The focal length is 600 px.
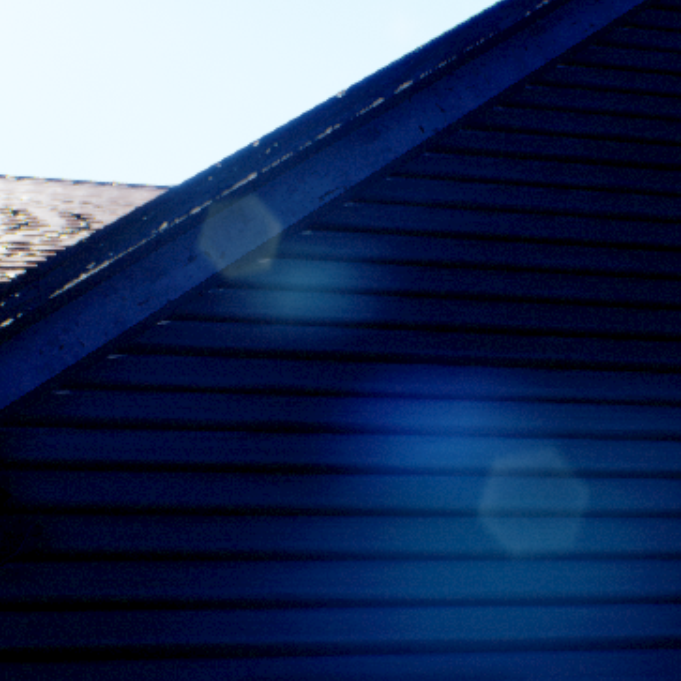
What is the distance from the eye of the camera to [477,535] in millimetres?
2402

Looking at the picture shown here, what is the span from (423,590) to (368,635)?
27 centimetres

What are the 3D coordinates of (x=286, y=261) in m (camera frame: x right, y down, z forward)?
(-0.24, -0.36, 2.75)

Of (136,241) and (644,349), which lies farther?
(644,349)

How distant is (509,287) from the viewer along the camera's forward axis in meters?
2.80

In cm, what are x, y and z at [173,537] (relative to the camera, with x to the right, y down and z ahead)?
(-64, 76, 231)

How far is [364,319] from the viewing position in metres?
2.68

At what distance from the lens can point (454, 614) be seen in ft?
7.53

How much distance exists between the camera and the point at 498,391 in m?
2.62

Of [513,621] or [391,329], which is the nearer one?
[513,621]

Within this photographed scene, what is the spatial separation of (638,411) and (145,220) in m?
2.22

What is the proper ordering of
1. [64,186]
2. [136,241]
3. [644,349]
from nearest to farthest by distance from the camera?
[136,241] → [644,349] → [64,186]

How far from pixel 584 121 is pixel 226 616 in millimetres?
2939

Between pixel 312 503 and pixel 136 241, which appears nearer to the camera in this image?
pixel 136 241

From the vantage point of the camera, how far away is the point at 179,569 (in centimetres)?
228

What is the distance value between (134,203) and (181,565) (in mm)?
5743

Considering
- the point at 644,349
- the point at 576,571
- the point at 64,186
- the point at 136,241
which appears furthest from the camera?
the point at 64,186

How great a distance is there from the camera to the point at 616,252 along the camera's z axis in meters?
2.91

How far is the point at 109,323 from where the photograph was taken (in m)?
2.16

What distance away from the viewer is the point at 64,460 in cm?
238

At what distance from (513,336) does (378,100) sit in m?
1.18

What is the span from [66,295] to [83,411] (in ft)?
1.84

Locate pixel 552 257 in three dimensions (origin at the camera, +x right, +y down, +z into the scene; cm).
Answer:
(103, -40, 287)
